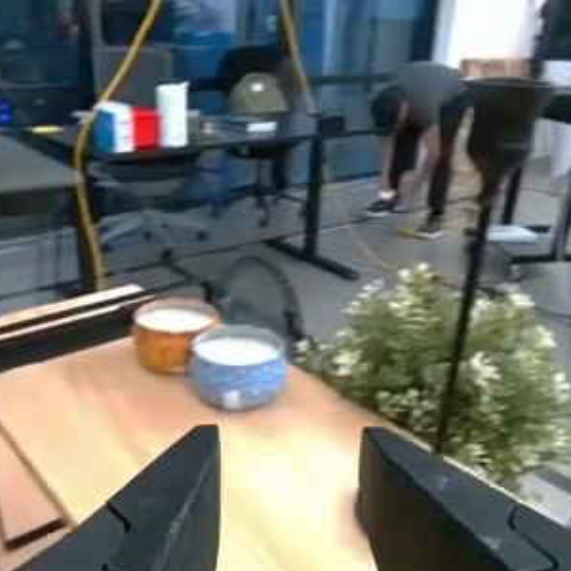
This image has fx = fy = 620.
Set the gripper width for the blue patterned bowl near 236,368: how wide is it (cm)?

6.0 centimeters

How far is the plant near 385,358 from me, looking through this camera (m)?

0.397 meters

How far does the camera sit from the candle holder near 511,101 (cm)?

21.2 centimeters

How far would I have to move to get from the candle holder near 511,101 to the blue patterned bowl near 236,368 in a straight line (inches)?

8.5 inches

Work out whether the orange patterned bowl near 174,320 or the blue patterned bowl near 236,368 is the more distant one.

The orange patterned bowl

